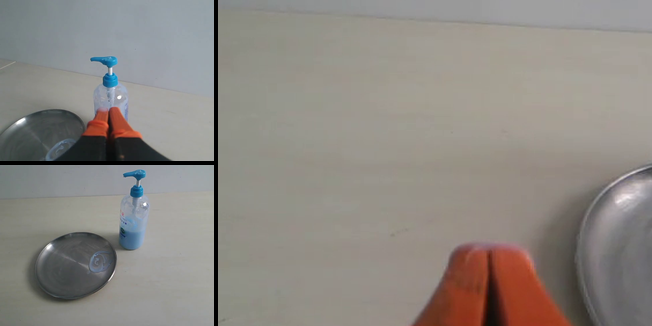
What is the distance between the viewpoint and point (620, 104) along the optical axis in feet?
1.707

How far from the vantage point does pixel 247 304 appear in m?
0.337

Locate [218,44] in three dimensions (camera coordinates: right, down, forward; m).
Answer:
(-0.212, -0.117, 0.584)

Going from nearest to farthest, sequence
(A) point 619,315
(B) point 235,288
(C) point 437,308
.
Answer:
1. (C) point 437,308
2. (A) point 619,315
3. (B) point 235,288

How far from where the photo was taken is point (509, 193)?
1.357 ft

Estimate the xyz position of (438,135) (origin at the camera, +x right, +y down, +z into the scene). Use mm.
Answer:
(3, -23, 472)

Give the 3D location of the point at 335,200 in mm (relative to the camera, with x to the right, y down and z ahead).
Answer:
(-69, 26, 406)

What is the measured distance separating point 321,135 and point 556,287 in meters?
0.227

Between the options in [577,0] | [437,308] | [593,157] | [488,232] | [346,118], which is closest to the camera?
[437,308]

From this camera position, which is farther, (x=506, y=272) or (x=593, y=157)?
(x=593, y=157)

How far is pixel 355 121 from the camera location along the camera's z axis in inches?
19.08

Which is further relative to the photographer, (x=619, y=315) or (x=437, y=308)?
(x=619, y=315)

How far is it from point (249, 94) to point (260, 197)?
0.461ft

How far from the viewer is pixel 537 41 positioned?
627 millimetres

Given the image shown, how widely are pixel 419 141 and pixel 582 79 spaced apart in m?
0.198

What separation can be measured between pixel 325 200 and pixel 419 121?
0.119 meters

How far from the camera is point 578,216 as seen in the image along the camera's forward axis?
397mm

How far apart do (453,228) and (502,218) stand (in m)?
0.035

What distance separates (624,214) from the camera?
0.388m

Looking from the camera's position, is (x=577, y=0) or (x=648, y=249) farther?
(x=577, y=0)

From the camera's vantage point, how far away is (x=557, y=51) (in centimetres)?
60.7

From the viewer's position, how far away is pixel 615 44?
2.059ft

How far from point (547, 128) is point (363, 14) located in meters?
0.286
